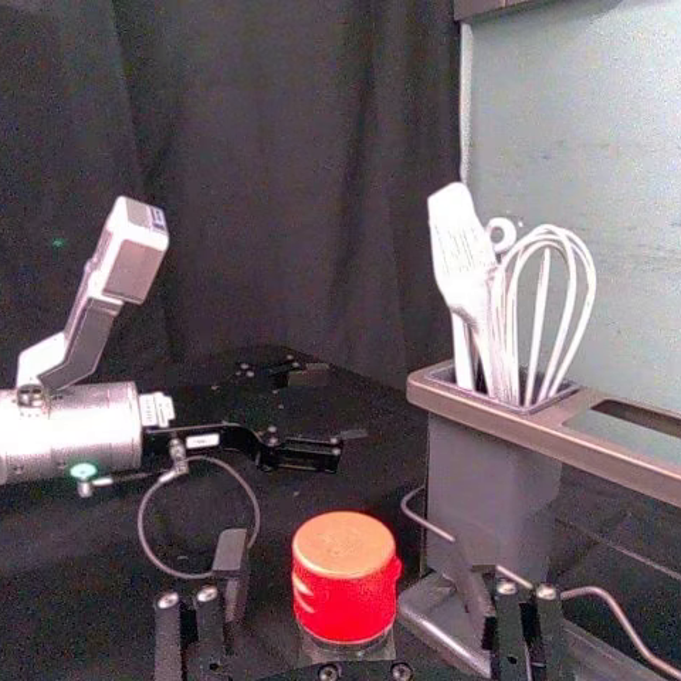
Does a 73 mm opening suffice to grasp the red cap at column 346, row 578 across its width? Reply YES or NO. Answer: YES
